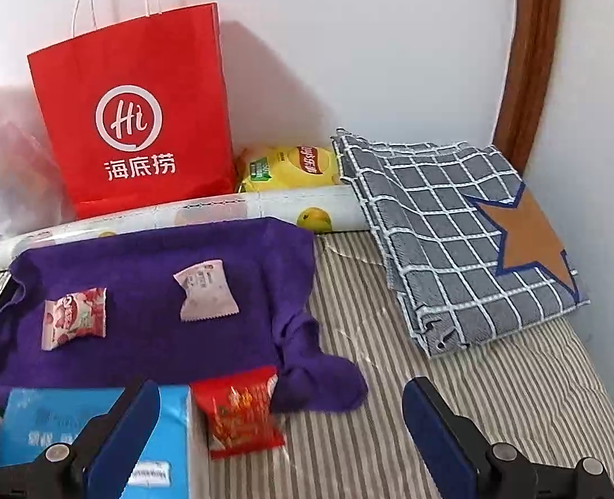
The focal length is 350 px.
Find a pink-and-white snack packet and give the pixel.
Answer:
[75,317]

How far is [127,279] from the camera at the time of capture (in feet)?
1.13

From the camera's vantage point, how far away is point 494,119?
0.52m

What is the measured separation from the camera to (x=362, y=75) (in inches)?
18.13

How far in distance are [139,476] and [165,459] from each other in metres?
0.02

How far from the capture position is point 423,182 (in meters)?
0.43

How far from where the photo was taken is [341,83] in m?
0.47

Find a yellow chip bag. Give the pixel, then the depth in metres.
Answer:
(288, 169), 0.458 metres

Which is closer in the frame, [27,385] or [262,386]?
[262,386]

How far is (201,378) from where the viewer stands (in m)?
0.26

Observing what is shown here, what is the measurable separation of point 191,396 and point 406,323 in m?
0.21

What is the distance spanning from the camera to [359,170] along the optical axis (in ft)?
1.24

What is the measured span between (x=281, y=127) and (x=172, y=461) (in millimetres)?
455

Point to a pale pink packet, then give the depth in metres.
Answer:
(206, 294), 0.313 metres

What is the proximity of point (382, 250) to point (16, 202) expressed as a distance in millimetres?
469

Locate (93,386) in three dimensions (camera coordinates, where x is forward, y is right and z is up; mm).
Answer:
(240, -183, -115)

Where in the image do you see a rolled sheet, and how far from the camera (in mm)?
(232, 211), 384 mm

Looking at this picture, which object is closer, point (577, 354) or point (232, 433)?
point (232, 433)

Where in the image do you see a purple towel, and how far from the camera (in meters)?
(153, 313), 0.309 meters

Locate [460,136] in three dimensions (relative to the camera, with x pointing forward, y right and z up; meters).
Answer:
(0.542, 0.267, 0.200)

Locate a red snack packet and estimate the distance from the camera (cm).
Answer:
[244,412], 20.2 cm

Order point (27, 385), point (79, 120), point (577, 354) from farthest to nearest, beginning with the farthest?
1. point (79, 120)
2. point (577, 354)
3. point (27, 385)

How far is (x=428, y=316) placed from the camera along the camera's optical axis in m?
0.28
